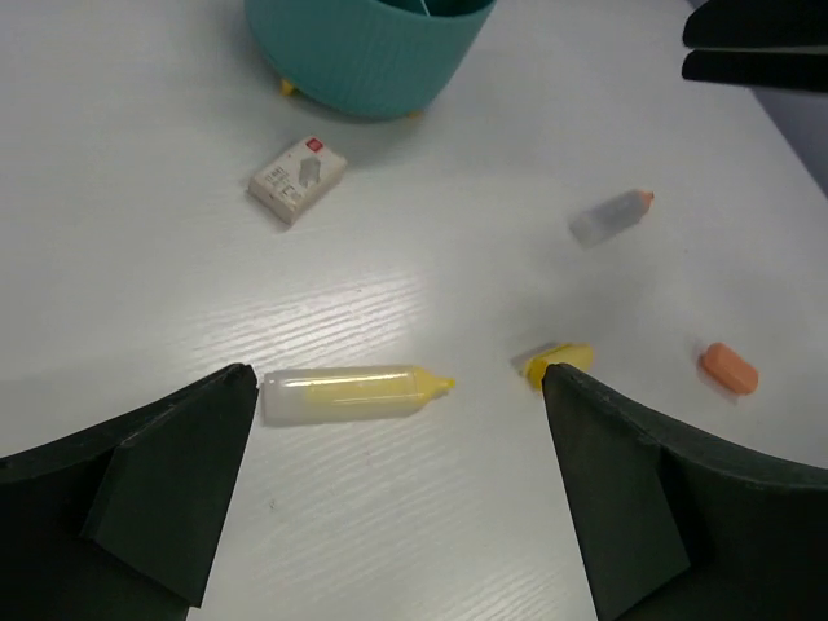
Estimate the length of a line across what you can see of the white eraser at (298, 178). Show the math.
Physical span ≈ 3.2 cm
Endpoints: (278, 156), (318, 199)
Apparent span = √((318 - 278)² + (199 - 156)²) = 59 px
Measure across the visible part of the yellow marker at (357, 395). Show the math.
Physical span ≈ 2.8 cm
Endpoints: (355, 368), (359, 421)
Apparent span = √((359 - 355)² + (421 - 368)²) = 53 px
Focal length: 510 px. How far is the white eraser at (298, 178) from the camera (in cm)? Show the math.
Depth = focal length · physical span / apparent span = 510 · 3.2 / 59 = 27.7 cm
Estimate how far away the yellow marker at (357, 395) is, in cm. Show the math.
Depth = focal length · physical span / apparent span = 510 · 2.8 / 53 = 26.9 cm
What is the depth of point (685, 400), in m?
0.358
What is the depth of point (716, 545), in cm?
6.5
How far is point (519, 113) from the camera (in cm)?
41.4
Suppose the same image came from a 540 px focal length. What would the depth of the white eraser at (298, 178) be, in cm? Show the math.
Depth = focal length · physical span / apparent span = 540 · 3.2 / 59 = 29.3 cm
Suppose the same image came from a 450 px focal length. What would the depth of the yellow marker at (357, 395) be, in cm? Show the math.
Depth = focal length · physical span / apparent span = 450 · 2.8 / 53 = 23.8 cm
